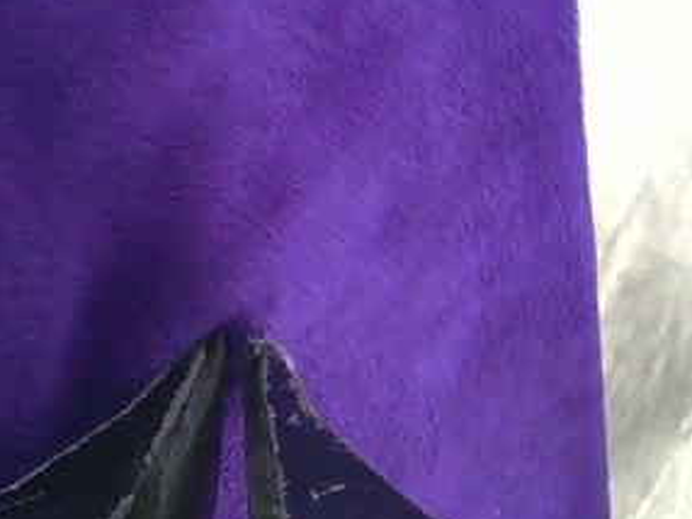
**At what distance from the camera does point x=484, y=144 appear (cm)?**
18.4 cm

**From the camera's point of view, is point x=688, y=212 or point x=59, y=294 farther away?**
Point x=688, y=212

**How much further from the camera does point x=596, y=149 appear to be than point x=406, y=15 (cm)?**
6.5 cm

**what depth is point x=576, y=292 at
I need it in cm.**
22.9 cm

